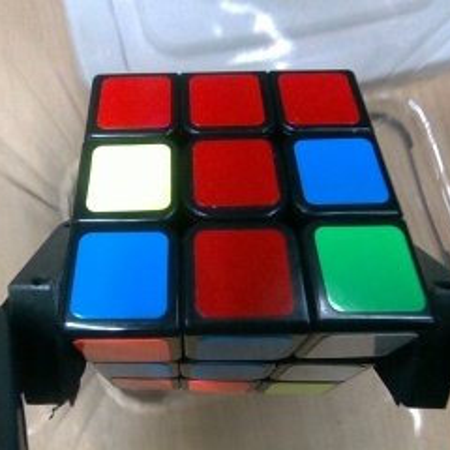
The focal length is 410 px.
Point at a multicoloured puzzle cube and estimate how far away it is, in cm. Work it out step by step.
Location: (244, 285)
Edge pixels: (72, 232), (405, 232)
Apparent size = 405 - 72 = 333 px
Real size ≈ 5.4 cm
Depth = focal length · real size / apparent size = 410 · 5.4 / 333 = 6.6 cm
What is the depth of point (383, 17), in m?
0.231
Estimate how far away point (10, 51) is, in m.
0.216
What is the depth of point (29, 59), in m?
0.215
